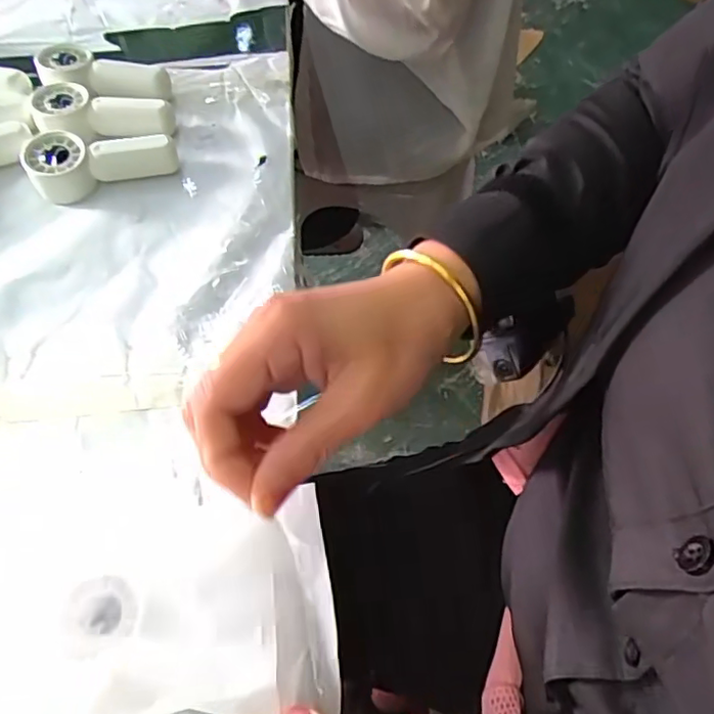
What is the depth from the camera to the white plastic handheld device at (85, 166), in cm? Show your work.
Opposite edges: (20, 164), (179, 164)
Physical size parallel to the image plane ≈ 12.5 cm
Apparent size = 179 - 20 = 159 px
Focal length ≈ 610 px
Distance from the camera = focal length · physical size / apparent size = 610 · 12.5 / 159 = 48.0 cm
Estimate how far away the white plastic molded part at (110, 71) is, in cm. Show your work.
Opposite edges: (34, 60), (171, 89)
Physical size parallel to the image plane ≈ 12.3 cm
Apparent size = √((171 - 34)² + (89 - 60)²) = 140 px
Distance from the camera = focal length · physical size / apparent size = 610 · 12.3 / 140 = 53.6 cm
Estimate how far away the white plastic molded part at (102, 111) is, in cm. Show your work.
Opposite edges: (29, 103), (175, 131)
Physical size parallel to the image plane ≈ 12.4 cm
Apparent size = √((175 - 29)² + (131 - 103)²) = 149 px
Distance from the camera = focal length · physical size / apparent size = 610 · 12.4 / 149 = 50.8 cm
